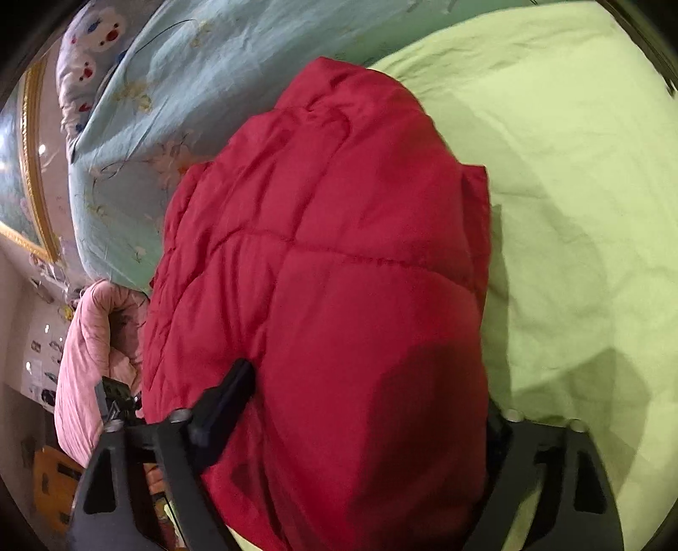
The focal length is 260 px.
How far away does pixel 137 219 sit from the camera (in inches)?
13.69

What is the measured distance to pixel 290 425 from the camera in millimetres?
79

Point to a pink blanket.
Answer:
(93, 339)

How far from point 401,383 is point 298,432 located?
0.039 m

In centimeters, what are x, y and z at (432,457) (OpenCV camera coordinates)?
(2.4, 4.4, 5.7)

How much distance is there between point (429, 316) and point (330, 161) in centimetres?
7.3

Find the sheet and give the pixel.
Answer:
(572, 190)

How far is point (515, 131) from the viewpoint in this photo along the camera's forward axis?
4.01 inches

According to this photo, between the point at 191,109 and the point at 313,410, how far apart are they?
11.98 inches

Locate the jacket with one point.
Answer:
(339, 296)

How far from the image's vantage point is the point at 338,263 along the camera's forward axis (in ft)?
0.274

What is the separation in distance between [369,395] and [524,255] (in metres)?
0.089

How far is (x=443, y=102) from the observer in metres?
0.141

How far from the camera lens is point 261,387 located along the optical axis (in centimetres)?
9.3

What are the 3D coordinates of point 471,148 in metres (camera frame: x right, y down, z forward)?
(0.074, -0.082, 0.122)

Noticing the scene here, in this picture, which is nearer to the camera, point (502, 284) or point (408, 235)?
point (408, 235)

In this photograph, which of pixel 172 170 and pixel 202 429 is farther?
pixel 172 170

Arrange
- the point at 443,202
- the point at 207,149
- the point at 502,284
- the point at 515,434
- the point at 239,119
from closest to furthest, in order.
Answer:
the point at 515,434 < the point at 443,202 < the point at 502,284 < the point at 239,119 < the point at 207,149

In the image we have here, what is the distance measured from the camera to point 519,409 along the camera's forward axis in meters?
0.080

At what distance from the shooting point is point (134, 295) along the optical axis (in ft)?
1.998
